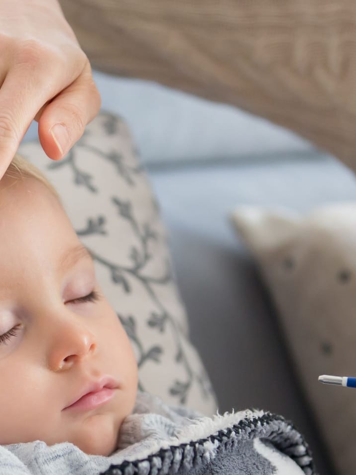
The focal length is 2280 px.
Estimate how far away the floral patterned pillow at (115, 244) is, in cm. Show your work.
Edges: (77, 145), (213, 413)
Actual size ≈ 15.8 cm
Apparent size = sqrt((213 - 77)^2 + (413 - 145)^2) = 301 px
Distance from the camera = focal length * actual size / apparent size = 2280 * 15.8 / 301 = 119.7 cm
